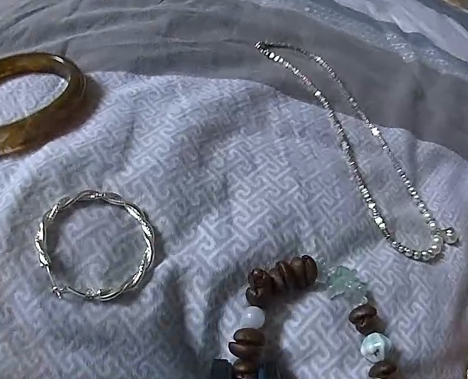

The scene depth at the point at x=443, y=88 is thirty centimetres.
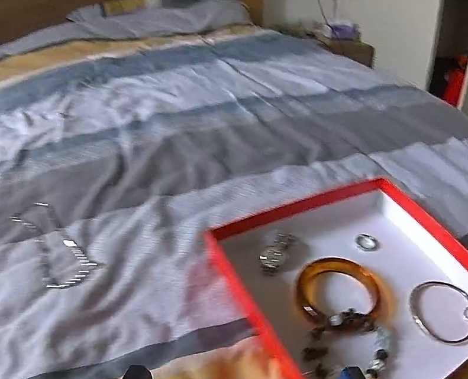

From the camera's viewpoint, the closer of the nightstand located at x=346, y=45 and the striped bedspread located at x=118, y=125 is the striped bedspread.
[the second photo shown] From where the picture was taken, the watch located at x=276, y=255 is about thirty-three centimetres away.
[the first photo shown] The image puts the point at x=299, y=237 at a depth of fourteen centimetres.
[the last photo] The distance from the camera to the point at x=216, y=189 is forty-two centimetres.
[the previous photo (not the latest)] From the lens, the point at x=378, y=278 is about thirteen centimetres away.
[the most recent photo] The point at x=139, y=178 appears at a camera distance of forty-five centimetres.
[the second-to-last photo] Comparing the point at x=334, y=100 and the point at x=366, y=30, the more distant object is the point at x=366, y=30.
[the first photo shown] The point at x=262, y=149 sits sixteen centimetres from the camera.
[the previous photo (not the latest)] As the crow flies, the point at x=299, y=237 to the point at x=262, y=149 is five centimetres.
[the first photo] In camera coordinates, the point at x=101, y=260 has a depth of eleven centimetres.
